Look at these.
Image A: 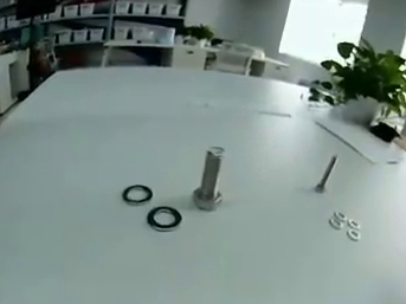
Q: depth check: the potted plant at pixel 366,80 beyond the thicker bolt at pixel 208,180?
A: Yes
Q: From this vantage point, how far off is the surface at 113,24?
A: About 14.3 feet
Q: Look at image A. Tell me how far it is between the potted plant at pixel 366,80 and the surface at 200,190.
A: About 3.0 feet
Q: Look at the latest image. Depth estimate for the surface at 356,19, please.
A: About 8.8 feet
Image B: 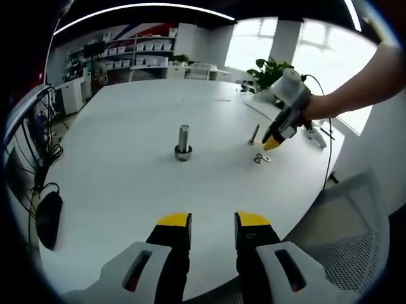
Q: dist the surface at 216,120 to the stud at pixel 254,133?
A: About 0.5 feet
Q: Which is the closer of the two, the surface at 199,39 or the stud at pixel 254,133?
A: The stud at pixel 254,133
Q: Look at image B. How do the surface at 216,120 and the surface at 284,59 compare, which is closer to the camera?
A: The surface at 216,120
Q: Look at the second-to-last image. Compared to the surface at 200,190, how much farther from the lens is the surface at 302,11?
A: About 10.7 feet
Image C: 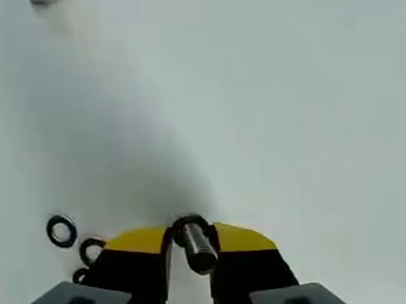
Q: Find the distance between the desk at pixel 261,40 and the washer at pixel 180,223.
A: About 0.4 feet
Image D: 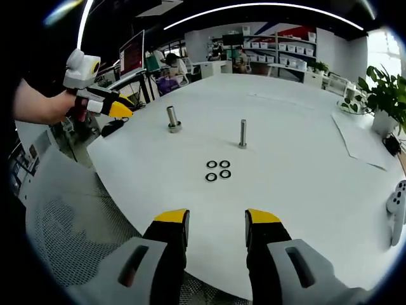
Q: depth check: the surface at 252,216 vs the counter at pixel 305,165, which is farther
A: The counter at pixel 305,165
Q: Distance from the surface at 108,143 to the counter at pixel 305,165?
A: About 1.8 feet
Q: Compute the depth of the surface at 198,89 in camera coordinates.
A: About 2.2 feet
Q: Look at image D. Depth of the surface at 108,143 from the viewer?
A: About 1.2 feet
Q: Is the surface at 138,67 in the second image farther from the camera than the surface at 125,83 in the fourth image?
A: Yes
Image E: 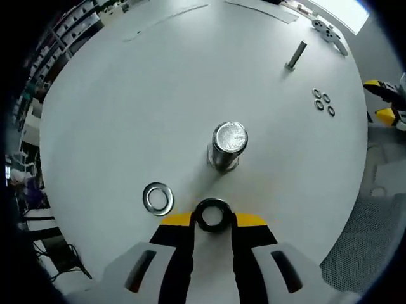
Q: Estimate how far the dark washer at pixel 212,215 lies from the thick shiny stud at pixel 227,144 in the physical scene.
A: About 0.3 feet
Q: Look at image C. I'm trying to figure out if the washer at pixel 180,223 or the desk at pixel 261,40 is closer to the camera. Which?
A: The washer
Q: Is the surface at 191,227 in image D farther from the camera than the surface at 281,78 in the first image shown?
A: No
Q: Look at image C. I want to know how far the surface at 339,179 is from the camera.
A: About 0.5 feet
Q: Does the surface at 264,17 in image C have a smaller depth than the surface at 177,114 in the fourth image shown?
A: Yes
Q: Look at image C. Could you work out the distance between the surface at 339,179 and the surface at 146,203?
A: About 0.4 feet
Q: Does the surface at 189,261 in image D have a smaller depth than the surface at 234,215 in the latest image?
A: No
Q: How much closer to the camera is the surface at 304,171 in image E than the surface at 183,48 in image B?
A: 11.7 feet
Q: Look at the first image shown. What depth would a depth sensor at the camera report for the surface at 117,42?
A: About 9.6 feet
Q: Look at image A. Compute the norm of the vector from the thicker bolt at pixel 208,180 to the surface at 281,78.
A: About 10.9 feet
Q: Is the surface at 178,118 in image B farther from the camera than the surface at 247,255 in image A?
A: Yes
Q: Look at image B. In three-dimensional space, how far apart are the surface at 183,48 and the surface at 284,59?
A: About 11.3 feet
